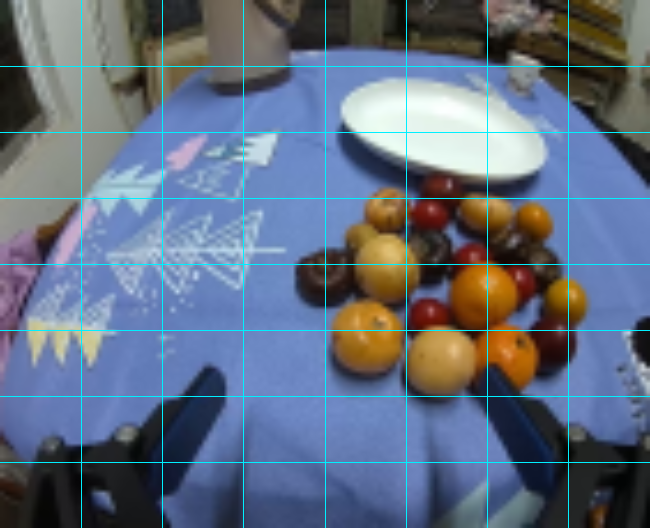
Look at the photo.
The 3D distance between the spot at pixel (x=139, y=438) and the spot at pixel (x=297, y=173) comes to 30 centimetres.
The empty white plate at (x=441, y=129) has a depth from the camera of 37 centimetres.
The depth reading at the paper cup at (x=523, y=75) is 45 centimetres.
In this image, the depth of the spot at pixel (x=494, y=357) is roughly 15 centimetres.
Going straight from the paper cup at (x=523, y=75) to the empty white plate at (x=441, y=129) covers 32 centimetres.
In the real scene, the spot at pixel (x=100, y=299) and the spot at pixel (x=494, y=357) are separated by 32 centimetres, point to point.
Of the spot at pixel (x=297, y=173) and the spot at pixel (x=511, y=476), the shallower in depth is the spot at pixel (x=511, y=476).
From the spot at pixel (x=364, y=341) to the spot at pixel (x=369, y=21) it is 154 centimetres.
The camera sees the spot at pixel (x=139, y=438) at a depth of 6 centimetres.
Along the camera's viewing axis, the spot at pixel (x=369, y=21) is 114 centimetres out.
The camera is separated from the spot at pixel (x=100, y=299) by 24 centimetres.
